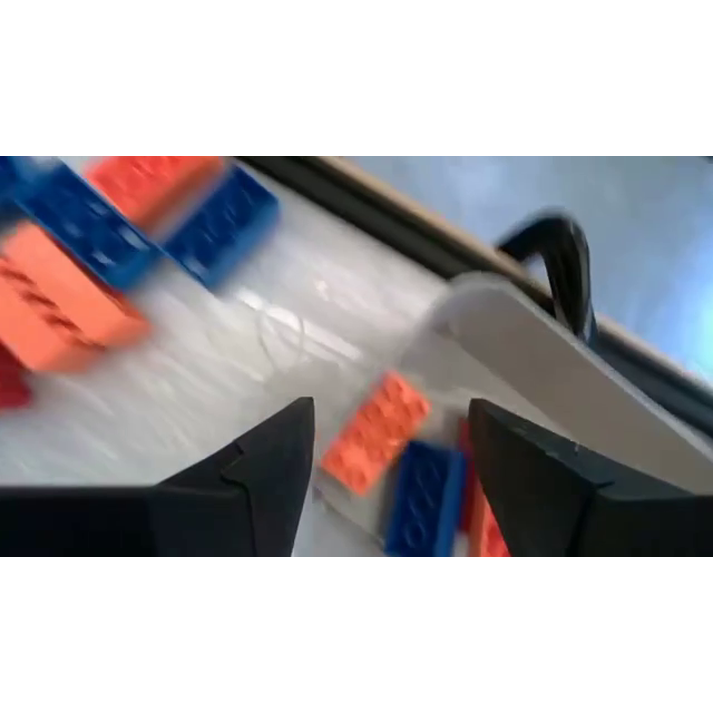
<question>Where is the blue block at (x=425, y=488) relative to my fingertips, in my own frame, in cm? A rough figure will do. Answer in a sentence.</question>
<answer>Shift 3 cm to the right, 8 cm down and 6 cm forward.</answer>
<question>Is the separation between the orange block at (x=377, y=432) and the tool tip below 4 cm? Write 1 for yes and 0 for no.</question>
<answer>0</answer>
